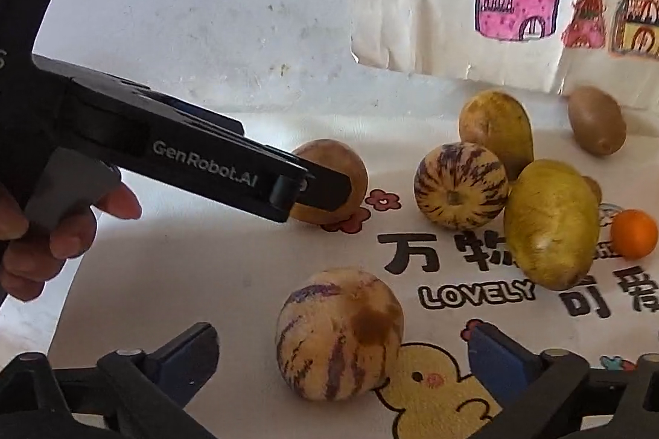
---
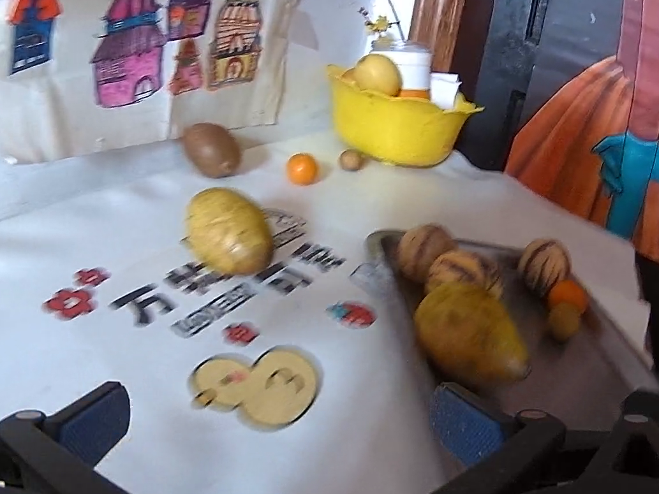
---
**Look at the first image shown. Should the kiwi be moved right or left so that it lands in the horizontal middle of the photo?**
left

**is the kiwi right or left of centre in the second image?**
left

